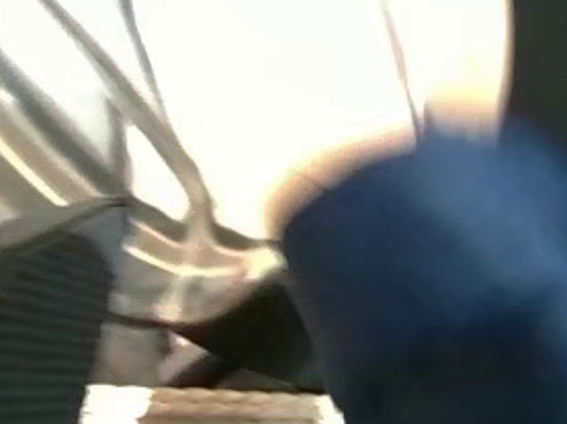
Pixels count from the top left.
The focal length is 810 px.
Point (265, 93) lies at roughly 11 inches from the camera.
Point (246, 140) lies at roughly 11 inches from the camera.
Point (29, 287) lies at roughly 3 inches from the camera.
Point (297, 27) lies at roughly 10 inches from the camera.
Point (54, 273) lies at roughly 4 inches from the camera.
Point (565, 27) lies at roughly 8 inches from the camera.
